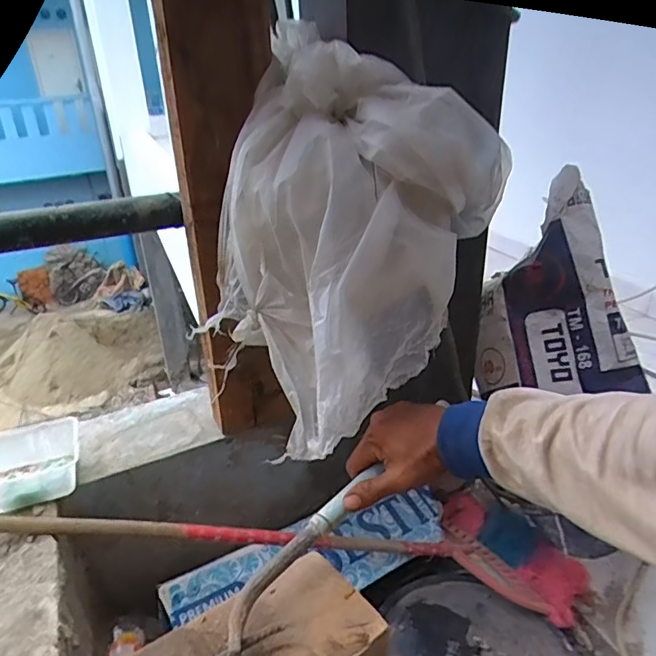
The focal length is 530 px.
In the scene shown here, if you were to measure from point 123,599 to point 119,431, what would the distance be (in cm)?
24.8

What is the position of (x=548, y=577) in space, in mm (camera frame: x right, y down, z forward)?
(359, 406, 855)

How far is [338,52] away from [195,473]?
1.905ft

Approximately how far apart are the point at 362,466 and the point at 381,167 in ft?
0.990

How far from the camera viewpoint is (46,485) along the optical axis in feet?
2.132

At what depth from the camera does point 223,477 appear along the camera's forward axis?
30.95 inches

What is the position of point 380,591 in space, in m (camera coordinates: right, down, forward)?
(0.081, 0.407, 0.814)

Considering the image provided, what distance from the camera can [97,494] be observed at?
2.304 feet

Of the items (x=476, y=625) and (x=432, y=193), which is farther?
(x=476, y=625)

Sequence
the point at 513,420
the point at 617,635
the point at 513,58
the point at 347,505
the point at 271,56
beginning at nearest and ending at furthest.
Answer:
the point at 513,420 → the point at 347,505 → the point at 271,56 → the point at 513,58 → the point at 617,635

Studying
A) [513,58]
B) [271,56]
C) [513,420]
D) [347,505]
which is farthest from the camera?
[513,58]

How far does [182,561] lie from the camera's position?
0.812 m

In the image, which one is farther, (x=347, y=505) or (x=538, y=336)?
(x=538, y=336)

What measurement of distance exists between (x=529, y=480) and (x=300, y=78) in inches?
16.74

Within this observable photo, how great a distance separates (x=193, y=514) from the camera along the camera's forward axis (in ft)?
2.573

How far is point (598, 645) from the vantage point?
2.540 ft

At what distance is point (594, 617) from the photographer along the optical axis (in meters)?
0.807

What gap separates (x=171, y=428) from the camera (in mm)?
778

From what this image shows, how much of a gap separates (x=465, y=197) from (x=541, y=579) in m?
0.640

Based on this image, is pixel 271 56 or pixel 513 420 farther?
pixel 271 56

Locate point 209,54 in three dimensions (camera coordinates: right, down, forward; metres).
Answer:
(-0.123, -0.285, 0.548)

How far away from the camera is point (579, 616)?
0.802 meters

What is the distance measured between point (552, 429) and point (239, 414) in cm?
45.8
